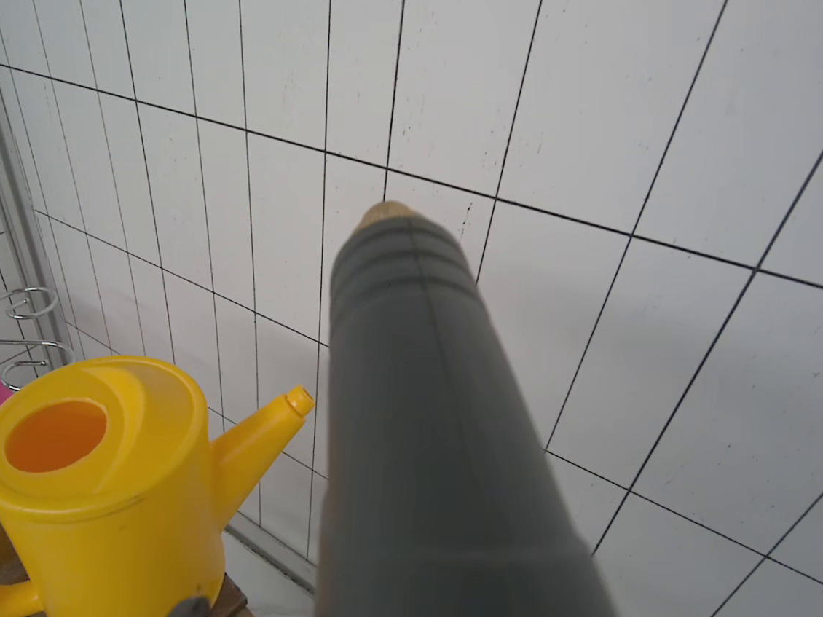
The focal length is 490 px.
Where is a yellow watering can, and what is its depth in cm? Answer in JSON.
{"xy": [103, 478], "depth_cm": 19.7}
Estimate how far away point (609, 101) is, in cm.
24.9
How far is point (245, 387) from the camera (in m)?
0.550
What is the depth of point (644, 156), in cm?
25.1
